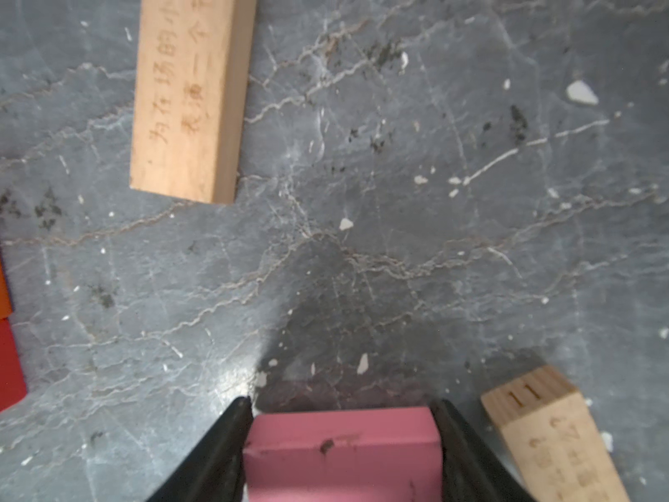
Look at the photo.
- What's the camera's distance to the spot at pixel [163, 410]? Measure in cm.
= 10.6
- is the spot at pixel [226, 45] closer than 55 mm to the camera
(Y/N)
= N
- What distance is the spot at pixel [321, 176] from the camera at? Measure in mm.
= 89
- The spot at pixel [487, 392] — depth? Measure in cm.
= 9.3
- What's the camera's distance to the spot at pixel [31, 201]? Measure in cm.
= 10.0
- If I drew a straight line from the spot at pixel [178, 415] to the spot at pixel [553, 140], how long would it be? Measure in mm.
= 152
